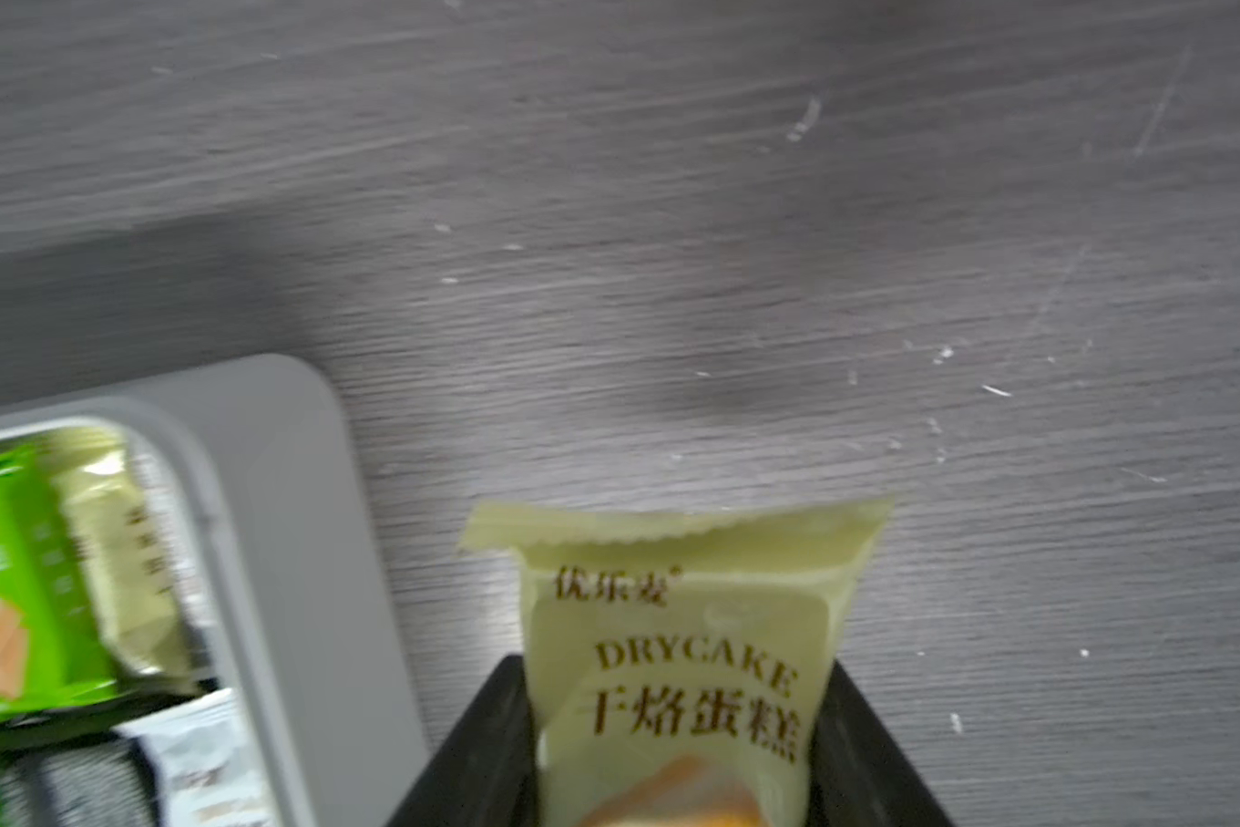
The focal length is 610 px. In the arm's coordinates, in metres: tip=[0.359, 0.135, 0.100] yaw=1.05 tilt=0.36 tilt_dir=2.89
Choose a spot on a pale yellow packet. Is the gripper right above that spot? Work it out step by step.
Pale yellow packet: pixel (685, 616)
Going straight down, the gripper lands at: (693, 682)
Offset right in the image: about 0.001 m
Offset up in the image: about 0.022 m
Image right, in the arm's axes = (cos(yaw), sin(yaw)) = (cos(1.05), sin(1.05)) = (0.498, 0.867)
Image up, in the arm's axes = (-sin(yaw), cos(yaw)) = (-0.867, 0.498)
Move = offset right * image right + offset up * image up = 0.001 * (0.498, 0.867) + 0.022 * (-0.867, 0.498) = (-0.019, 0.012) m
New position = tip + move = (0.359, 0.135) + (-0.019, 0.012) = (0.340, 0.147) m
Length of the move = sqrt((-0.019)^2 + 0.012^2) = 0.022 m
Lined up (within 0.02 m)? 0.022 >= 0.02, so no
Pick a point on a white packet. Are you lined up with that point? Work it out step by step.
White packet: pixel (217, 814)
Going straight down, the gripper lands at: (693, 682)
Offset right in the image: about -0.142 m
Offset up in the image: about -0.087 m
Image right, in the arm's axes = (cos(yaw), sin(yaw)) = (cos(1.05), sin(1.05)) = (0.498, 0.867)
Image up, in the arm's axes = (-sin(yaw), cos(yaw)) = (-0.867, 0.498)
Move = offset right * image right + offset up * image up = -0.142 * (0.498, 0.867) + (-0.087) * (-0.867, 0.498) = (0.005, -0.166) m
New position = tip + move = (0.359, 0.135) + (0.005, -0.166) = (0.364, -0.031) m
Length of the move = sqrt(0.005^2 + (-0.166)^2) = 0.166 m
Lined up (within 0.02 m)? 0.166 >= 0.02, so no
